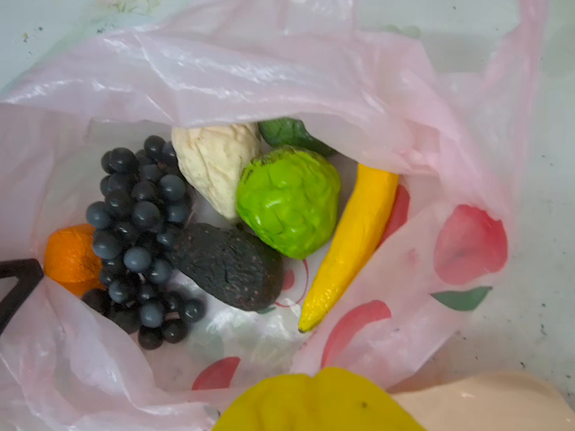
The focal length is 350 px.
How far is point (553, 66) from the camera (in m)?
0.271
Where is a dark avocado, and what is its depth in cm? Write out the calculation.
Position in the image: (227, 259)
Endpoints: (178, 238), (280, 289)
Size in pixels = √((280 − 178)² + (289 − 238)²) = 114 px
True size ≈ 8.1 cm
Distance = focal length × true size / size in pixels = 350 × 8.1 / 114 = 24.9 cm
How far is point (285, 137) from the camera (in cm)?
25.8
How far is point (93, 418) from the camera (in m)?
0.212
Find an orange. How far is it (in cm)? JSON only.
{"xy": [73, 264], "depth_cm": 26.3}
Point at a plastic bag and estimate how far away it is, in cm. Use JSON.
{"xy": [73, 405], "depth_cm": 22.4}
